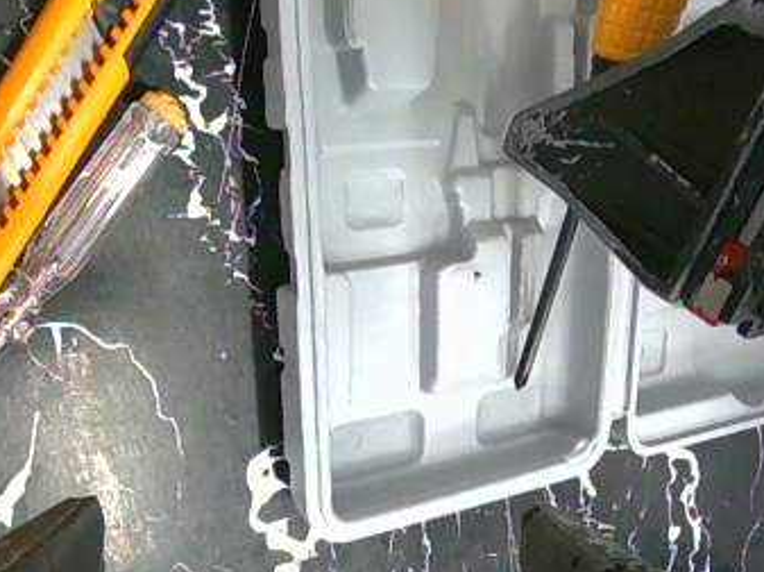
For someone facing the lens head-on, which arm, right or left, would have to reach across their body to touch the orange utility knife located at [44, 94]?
left

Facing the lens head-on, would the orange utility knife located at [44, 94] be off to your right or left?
right

